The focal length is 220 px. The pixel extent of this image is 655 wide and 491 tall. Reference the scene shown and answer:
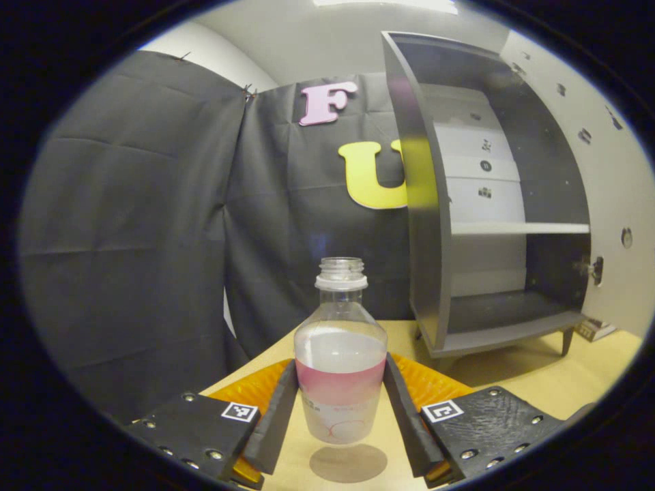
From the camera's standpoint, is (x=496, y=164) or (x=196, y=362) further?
(x=196, y=362)

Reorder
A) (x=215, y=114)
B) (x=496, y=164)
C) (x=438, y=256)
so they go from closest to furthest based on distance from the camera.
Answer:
1. (x=438, y=256)
2. (x=496, y=164)
3. (x=215, y=114)

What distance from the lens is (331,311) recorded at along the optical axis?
0.115 meters

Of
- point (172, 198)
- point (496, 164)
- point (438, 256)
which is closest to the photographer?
point (438, 256)

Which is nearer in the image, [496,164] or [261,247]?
[496,164]

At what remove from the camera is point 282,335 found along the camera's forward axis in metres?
0.837

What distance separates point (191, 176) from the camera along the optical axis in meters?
0.738

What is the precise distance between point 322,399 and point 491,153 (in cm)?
76.0

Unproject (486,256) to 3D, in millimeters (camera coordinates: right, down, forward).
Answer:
(430, 32, 476)

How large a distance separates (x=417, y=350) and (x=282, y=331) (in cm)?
57.3

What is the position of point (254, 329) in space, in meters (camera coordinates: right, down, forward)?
(-0.328, 0.420, 0.865)

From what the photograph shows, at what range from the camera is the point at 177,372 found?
53.7 cm

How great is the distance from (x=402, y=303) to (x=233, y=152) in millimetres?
1081

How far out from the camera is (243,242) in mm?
870

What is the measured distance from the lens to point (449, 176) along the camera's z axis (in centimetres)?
51.4

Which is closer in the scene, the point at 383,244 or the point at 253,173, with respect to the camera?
the point at 383,244

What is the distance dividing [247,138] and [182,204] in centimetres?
50.3

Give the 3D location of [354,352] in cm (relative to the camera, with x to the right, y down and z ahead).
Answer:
(1.3, 6.4, 10.1)

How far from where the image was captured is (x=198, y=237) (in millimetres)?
758

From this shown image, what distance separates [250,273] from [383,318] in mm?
569

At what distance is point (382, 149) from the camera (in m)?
0.750

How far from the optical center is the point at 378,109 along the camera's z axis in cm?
77.7

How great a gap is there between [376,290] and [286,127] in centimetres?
90.2
